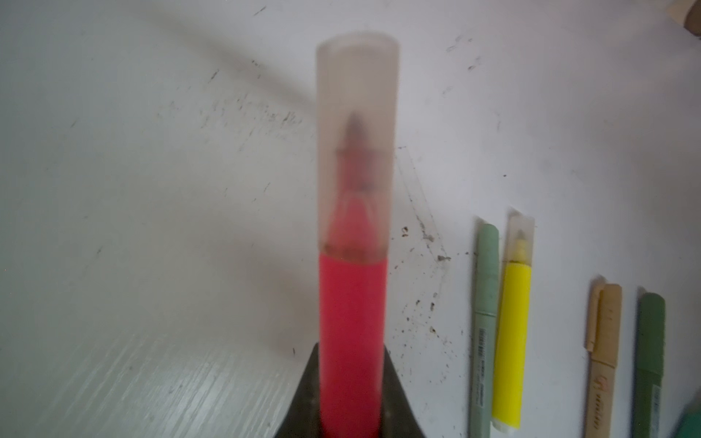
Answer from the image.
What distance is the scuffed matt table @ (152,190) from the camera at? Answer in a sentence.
The scuffed matt table @ (152,190) is at a depth of 14.0 cm.
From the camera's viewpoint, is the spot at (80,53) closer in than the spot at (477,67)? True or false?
True
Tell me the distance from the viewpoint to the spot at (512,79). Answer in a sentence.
The spot at (512,79) is at a depth of 22.9 cm.
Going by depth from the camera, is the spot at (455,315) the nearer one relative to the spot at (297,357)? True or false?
False
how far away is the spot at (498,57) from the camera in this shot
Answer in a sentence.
The distance between the lens and the spot at (498,57) is 23.2 cm.
